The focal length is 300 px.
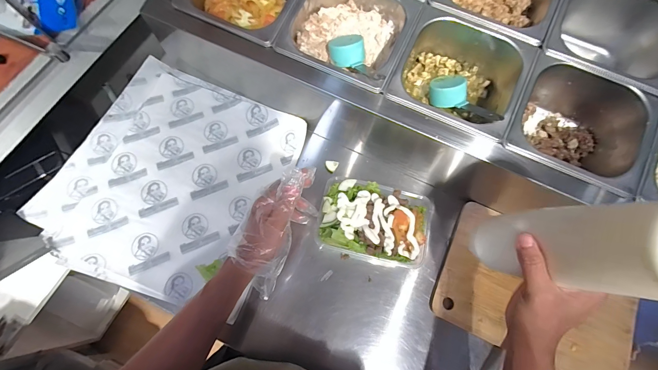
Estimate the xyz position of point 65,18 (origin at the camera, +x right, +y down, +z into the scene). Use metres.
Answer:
(-0.462, -0.292, 0.530)

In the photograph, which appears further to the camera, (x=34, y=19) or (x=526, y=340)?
(x=34, y=19)

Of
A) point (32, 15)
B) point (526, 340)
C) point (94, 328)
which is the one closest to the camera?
point (526, 340)

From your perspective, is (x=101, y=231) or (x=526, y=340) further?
(x=101, y=231)

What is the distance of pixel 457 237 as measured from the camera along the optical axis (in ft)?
1.653

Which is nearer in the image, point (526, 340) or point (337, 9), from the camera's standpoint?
point (526, 340)

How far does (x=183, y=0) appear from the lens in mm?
460

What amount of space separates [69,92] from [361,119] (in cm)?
59.5

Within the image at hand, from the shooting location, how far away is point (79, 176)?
515 mm

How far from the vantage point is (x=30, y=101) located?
553mm

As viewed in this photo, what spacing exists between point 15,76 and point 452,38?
721 mm

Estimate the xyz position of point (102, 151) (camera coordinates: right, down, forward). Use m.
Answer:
(-0.402, -0.060, 0.536)

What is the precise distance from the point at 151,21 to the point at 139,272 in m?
0.414

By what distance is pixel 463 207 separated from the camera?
1.731ft

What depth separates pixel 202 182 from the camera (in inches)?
20.61

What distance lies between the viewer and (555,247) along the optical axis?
28.2 centimetres

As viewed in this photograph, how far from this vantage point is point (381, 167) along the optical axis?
551mm

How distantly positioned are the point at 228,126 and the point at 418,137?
34.6 centimetres

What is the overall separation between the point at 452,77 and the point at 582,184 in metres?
0.233

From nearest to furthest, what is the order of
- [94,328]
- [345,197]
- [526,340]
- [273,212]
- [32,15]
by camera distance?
[526,340] < [273,212] < [345,197] < [32,15] < [94,328]

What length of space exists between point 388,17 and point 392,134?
18.7 cm

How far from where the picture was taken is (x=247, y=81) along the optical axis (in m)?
0.578

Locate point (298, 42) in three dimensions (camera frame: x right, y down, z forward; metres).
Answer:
(-0.046, -0.220, 0.464)
